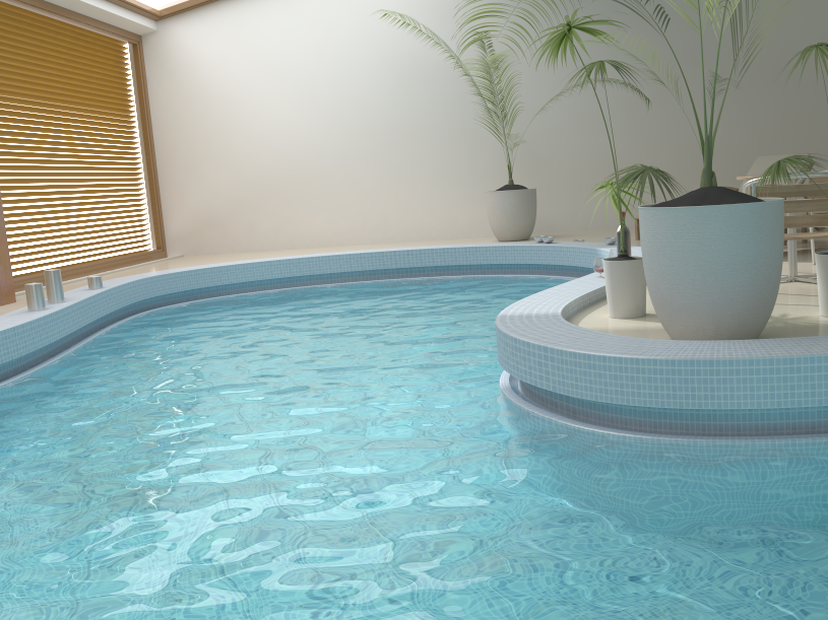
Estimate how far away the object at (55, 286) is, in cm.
690.2
